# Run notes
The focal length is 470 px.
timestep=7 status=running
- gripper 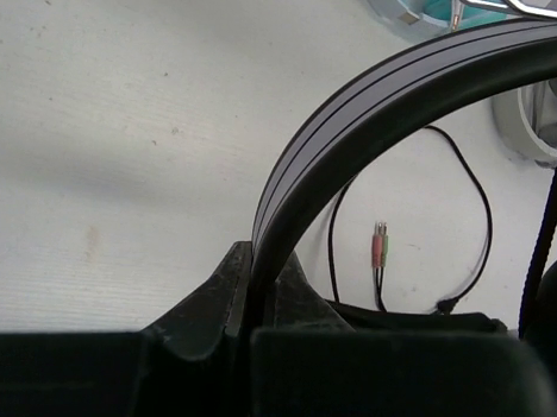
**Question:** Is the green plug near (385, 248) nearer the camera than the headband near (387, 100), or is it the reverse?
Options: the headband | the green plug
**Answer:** the headband

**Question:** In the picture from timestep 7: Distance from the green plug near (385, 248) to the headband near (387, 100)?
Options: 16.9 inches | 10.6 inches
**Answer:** 16.9 inches

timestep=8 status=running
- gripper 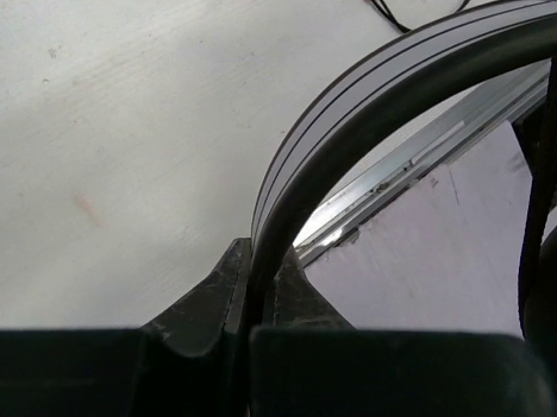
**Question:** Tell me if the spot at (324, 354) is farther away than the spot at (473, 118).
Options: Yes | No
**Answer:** No

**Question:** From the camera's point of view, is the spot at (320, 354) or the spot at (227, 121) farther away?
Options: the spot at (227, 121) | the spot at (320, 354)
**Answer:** the spot at (227, 121)

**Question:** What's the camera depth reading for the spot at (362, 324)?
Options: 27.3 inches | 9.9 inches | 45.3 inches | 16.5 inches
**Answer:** 16.5 inches

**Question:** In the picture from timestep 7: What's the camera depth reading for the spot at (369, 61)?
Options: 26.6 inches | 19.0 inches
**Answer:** 19.0 inches

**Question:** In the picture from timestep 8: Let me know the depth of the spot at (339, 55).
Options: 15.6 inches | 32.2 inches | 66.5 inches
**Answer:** 15.6 inches

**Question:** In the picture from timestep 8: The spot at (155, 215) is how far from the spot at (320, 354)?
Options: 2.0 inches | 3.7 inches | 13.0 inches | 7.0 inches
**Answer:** 13.0 inches

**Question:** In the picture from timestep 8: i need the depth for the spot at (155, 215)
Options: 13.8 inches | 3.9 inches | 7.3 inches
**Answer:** 13.8 inches

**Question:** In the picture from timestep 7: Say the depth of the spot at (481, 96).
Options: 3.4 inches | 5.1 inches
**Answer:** 3.4 inches

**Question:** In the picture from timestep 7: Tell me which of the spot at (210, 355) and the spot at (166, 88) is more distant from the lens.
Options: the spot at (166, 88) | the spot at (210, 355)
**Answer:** the spot at (166, 88)

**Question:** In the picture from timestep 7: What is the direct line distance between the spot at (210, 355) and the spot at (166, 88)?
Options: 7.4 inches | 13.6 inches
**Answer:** 13.6 inches

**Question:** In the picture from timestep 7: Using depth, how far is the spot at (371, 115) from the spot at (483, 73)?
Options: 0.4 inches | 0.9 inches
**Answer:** 0.9 inches

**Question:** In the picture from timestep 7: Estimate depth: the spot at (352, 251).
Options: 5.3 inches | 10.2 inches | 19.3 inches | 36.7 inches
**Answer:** 19.3 inches

